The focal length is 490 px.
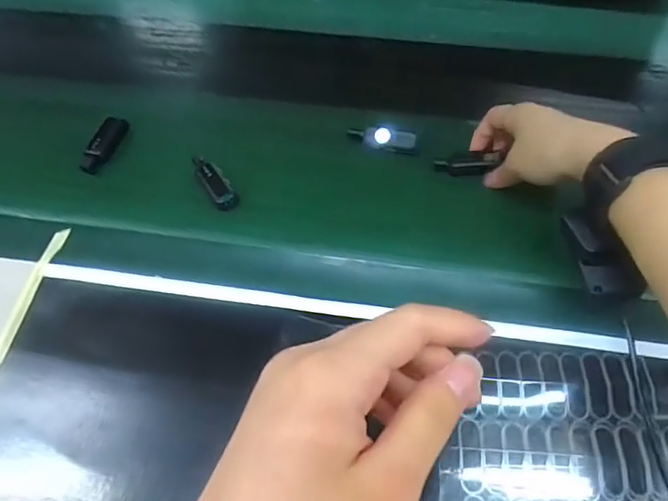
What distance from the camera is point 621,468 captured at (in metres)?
0.267

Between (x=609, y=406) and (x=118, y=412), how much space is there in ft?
0.999

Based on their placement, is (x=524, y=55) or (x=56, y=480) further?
(x=524, y=55)

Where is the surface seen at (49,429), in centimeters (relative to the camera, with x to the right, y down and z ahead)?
(-17.4, 11.0, 31.9)

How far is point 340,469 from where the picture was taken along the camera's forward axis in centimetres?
12.9

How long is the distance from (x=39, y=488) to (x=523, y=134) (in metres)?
0.369

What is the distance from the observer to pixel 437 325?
0.539 ft

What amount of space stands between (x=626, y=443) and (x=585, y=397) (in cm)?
3.2

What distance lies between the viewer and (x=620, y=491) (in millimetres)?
262

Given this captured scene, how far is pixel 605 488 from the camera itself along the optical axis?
0.865 ft

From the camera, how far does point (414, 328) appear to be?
157 millimetres

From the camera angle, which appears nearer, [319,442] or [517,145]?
[319,442]

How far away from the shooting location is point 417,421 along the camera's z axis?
144 millimetres

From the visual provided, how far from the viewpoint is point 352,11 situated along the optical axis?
0.666 metres

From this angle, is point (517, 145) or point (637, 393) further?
point (517, 145)

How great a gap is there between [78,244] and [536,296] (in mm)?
338

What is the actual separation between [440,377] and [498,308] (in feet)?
0.578

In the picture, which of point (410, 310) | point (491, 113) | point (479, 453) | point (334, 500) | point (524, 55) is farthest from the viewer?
point (524, 55)

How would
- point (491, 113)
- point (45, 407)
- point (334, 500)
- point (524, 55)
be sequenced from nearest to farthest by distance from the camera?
point (334, 500) < point (45, 407) < point (491, 113) < point (524, 55)

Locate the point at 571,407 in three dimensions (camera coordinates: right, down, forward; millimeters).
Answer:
(143, 95, 286)

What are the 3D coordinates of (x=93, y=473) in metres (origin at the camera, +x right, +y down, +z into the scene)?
(-0.142, 0.132, 0.306)

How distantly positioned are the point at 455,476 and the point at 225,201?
0.253m

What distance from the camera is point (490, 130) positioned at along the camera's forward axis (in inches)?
15.04
